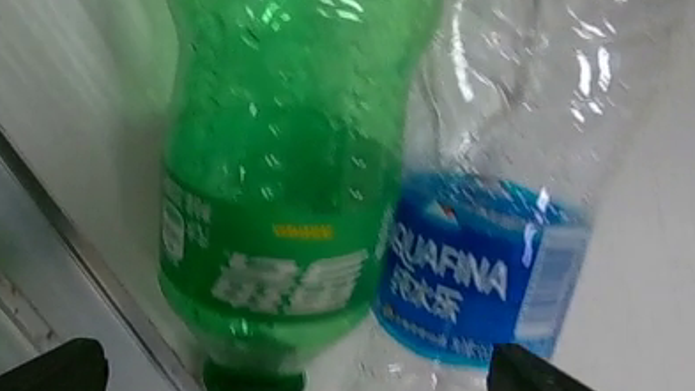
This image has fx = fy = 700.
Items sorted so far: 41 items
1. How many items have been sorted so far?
So far, 41 items have been sorted.
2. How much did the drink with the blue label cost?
I can't tell what it cost from the photo.
3. Is 2.4 centimeters more than the distance from the fingertips to the green bottle seen at x=287, y=167? Write 1 for yes and 0 for no.
0
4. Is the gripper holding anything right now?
No, its dark fingers look open and nothing is held between them.
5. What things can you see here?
Two plastic bottles, a pale surface, a metallic edge and dark gripper fingertips.
